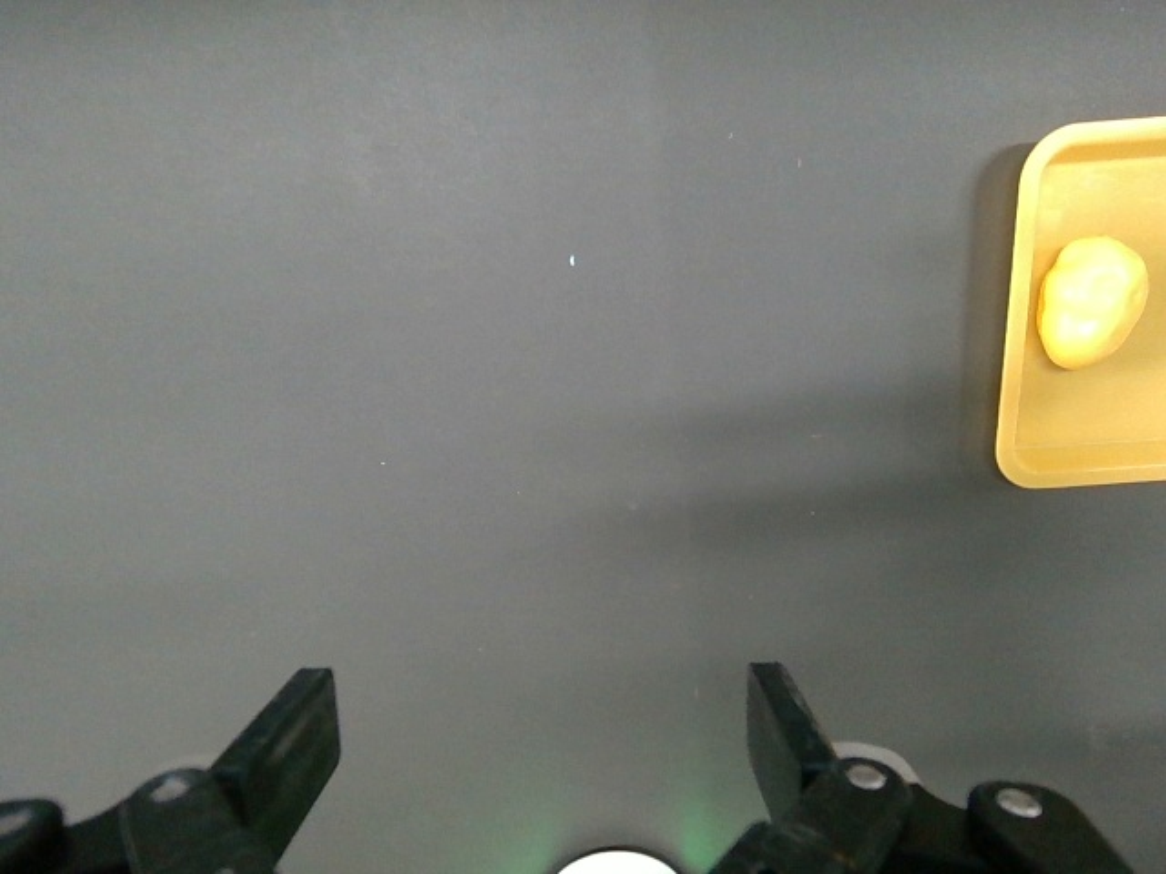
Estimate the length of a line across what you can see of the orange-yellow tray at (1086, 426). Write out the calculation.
Physical size ≈ 25.6 cm
Edge pixels: (1081, 124), (1081, 483)
Size in pixels = 483 - 124 = 359 px
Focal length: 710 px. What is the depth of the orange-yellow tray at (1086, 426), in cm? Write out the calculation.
Distance = focal length · physical size / size in pixels = 710 · 25.6 / 359 = 50.6 cm
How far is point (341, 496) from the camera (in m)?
0.553
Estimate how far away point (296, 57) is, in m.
0.474
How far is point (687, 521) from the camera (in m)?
0.561
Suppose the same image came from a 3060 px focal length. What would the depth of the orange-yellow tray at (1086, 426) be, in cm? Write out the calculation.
Distance = focal length · physical size / size in pixels = 3060 · 25.6 / 359 = 218.2 cm
